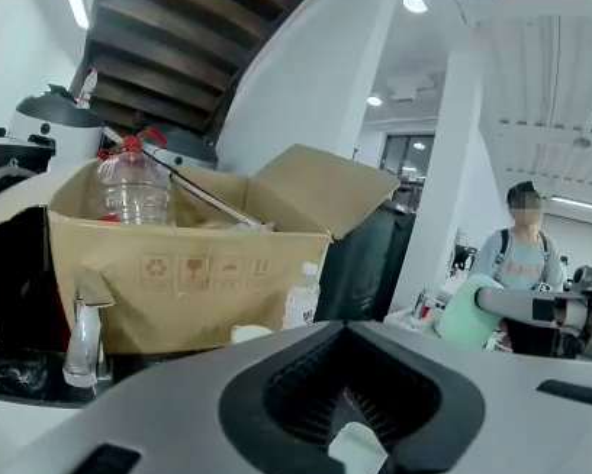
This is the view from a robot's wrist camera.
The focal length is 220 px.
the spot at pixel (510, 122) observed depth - 1697 mm.
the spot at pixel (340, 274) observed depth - 1060 mm.
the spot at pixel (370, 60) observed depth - 706 mm.
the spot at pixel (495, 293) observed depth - 152 mm.
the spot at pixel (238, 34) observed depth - 1221 mm.
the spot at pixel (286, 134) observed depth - 1058 mm.
